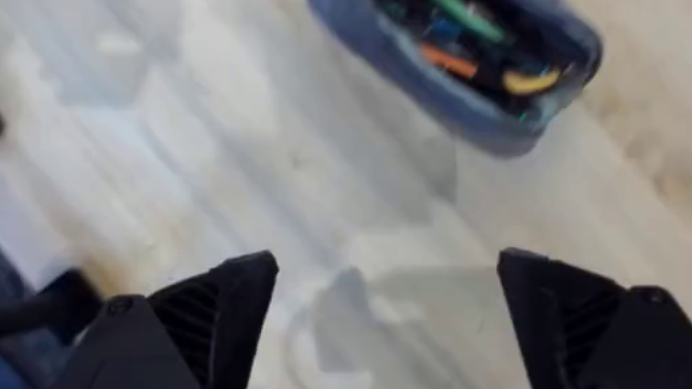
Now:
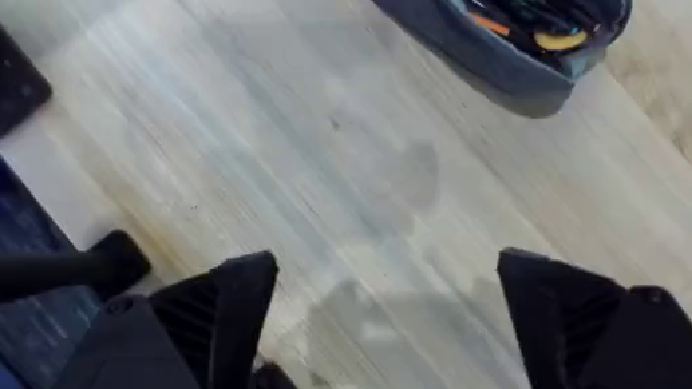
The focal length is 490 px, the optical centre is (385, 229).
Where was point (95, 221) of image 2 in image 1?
[50, 259]
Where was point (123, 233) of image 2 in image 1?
[77, 272]
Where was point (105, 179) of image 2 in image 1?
[59, 217]
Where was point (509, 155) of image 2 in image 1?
[477, 197]
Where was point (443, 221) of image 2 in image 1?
[406, 265]
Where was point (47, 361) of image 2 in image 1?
[44, 360]
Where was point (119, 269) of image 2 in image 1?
[74, 309]
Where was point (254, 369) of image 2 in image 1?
out of view
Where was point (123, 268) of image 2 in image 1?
[79, 306]
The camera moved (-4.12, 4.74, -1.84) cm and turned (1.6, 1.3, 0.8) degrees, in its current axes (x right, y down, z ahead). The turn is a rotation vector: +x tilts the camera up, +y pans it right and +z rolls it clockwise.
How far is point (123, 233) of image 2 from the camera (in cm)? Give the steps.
Same point in image 1: (77, 272)
Lens distortion: small
With the camera's turn undone = (77, 272) rotated by (-1.6, -1.3, -0.8) degrees = (61, 291)
Shift in x = 61 − 123 = -62 px
Pixels from centre = 61 − 385 = -324 px
Depth = (focal length × move right − pixels from centre × move ahead) / shift = (490 × (-4.12) − (-324) × (-1.84)) / (-62) = (-2018.8 − 596.16) / (-62) = -2614.96 / (-62) = 42.2 cm
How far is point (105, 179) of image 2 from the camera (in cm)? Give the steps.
Same point in image 1: (59, 217)
Lens distortion: small
With the camera's turn undone = (59, 217) rotated by (-1.6, -1.3, -0.8) degrees = (43, 235)
Shift in x = 43 − 105 = -62 px
Pixels from centre = 43 − 385 = -342 px
Depth = (focal length × move right − pixels from centre × move ahead) / shift = (490 × (-4.12) − (-342) × (-1.84)) / (-62) = (-2018.8 − 629.28) / (-62) = -2648.08 / (-62) = 42.7 cm
